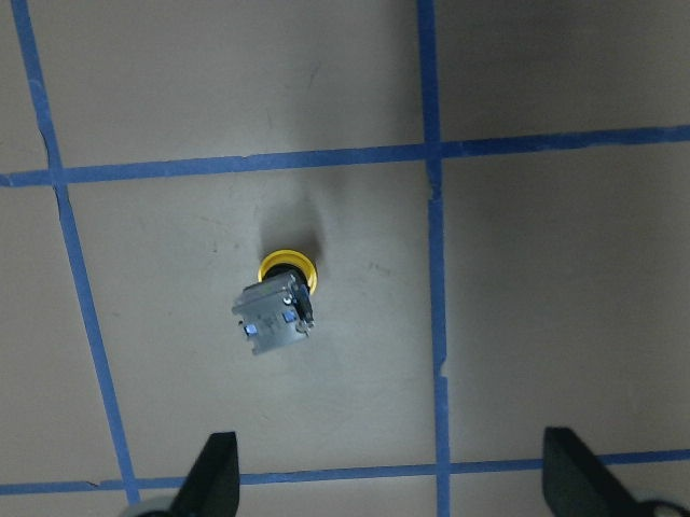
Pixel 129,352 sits 36 cm from the camera.
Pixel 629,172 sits 32 cm from the camera.
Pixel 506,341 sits 35 cm from the camera.
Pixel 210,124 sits 31 cm from the camera.
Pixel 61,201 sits 33 cm from the camera.
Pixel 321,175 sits 32 cm from the camera.
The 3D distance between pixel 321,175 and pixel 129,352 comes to 19 cm.
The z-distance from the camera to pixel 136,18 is 30 cm.
